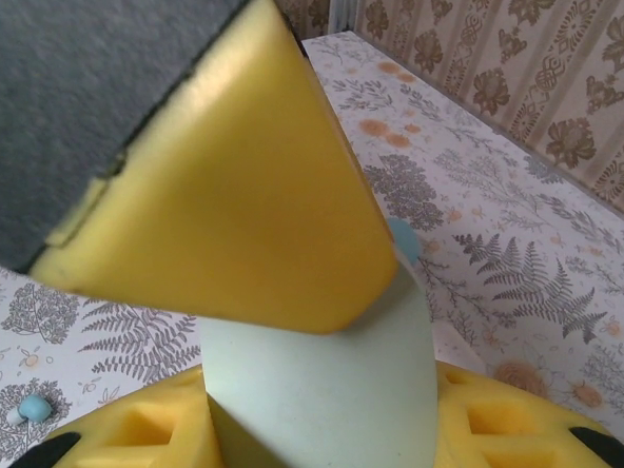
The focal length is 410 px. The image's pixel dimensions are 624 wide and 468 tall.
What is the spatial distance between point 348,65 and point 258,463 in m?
0.693

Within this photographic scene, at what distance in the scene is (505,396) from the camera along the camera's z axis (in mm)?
72

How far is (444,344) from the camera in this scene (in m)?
0.339

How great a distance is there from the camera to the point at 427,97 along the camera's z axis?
62.9 centimetres

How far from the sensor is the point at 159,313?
36.5 centimetres

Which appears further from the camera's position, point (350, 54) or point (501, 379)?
point (350, 54)

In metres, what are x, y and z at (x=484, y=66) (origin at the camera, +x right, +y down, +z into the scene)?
(0.259, -0.251, 0.607)

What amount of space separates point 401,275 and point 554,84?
58.7cm

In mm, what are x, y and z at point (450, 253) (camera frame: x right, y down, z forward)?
(145, 20, 427)

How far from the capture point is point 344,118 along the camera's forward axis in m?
0.579

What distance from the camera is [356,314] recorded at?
0.065 m

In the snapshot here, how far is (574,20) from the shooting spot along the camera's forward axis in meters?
0.479

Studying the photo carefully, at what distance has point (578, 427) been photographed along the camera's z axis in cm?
6.3

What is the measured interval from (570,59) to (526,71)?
0.199 feet

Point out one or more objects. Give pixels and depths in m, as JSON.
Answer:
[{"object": "tiny teal earbud", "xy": [36, 408], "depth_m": 0.303}, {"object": "pale green charging case", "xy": [326, 396], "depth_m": 0.070}]

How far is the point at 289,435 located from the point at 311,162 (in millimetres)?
49

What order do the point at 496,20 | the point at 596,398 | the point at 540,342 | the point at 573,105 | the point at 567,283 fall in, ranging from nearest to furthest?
1. the point at 596,398
2. the point at 540,342
3. the point at 567,283
4. the point at 573,105
5. the point at 496,20

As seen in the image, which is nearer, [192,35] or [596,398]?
[192,35]
